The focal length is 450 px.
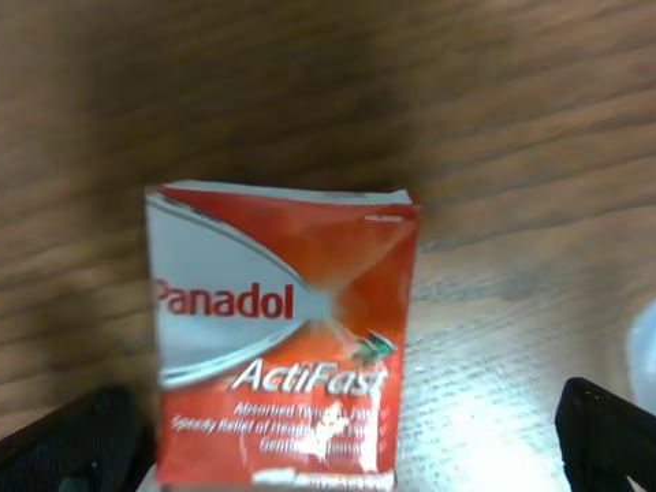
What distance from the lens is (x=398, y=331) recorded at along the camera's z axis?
0.370 feet

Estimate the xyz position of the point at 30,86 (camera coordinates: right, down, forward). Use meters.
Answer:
(-0.094, -0.050, 0.140)

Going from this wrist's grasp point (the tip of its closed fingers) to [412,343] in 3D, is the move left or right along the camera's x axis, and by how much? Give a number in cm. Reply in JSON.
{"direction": "right", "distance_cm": 2.8}

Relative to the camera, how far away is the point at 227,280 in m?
0.11

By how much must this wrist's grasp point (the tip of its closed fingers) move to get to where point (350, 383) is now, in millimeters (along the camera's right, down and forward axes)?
(5, 1, 19)

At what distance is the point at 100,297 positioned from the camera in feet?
0.49

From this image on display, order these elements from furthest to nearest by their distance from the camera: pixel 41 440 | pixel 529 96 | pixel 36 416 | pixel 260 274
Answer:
pixel 36 416 → pixel 529 96 → pixel 260 274 → pixel 41 440

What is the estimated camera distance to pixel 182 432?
118 mm

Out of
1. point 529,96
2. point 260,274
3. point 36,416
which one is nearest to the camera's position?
point 260,274

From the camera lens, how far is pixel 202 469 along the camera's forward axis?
121 mm

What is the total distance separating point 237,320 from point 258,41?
0.09 metres

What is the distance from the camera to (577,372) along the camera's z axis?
15.2cm

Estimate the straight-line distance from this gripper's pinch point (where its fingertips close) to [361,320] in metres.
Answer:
0.02

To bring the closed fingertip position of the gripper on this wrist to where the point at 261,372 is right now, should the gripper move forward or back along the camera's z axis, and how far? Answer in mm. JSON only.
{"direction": "forward", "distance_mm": 19}

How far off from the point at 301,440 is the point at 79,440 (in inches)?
2.25

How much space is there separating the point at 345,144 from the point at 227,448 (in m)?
0.10

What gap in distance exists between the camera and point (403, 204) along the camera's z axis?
0.374ft

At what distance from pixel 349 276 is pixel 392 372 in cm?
2.8

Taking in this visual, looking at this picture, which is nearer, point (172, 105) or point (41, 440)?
point (41, 440)

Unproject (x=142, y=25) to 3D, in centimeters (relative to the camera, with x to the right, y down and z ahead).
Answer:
(-5.7, -6.8, 13.6)

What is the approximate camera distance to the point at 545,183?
0.463ft

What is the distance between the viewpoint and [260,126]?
14.0cm

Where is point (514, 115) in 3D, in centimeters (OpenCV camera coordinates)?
(5.9, -4.1, 13.8)

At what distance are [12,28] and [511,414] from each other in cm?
20.7

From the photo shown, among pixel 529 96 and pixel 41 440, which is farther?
pixel 529 96

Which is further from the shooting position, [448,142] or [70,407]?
[448,142]

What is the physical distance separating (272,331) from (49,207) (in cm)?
9.1
